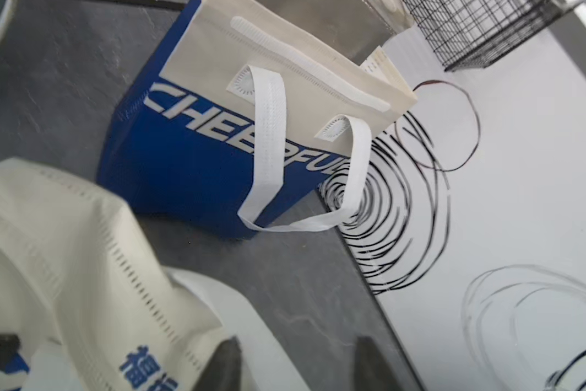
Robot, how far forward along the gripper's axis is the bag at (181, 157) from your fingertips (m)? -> I'd say 0.213 metres.
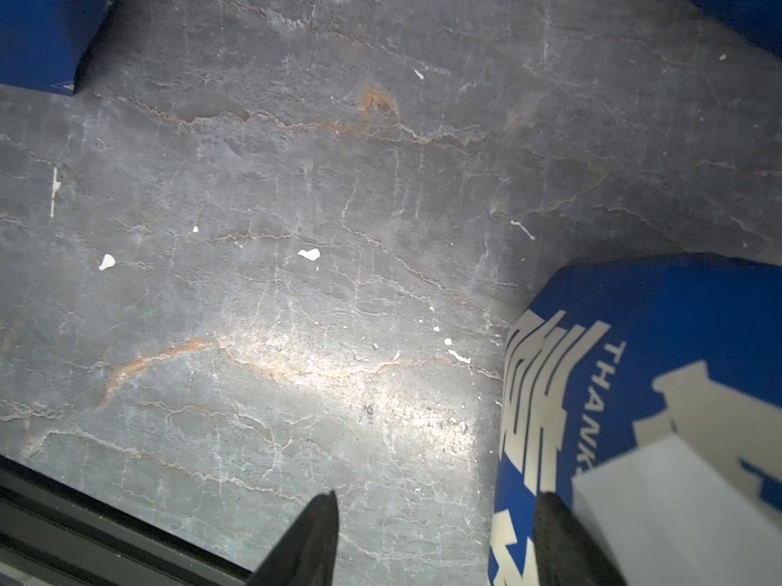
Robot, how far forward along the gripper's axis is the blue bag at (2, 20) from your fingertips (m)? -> I'd say 0.111 metres.
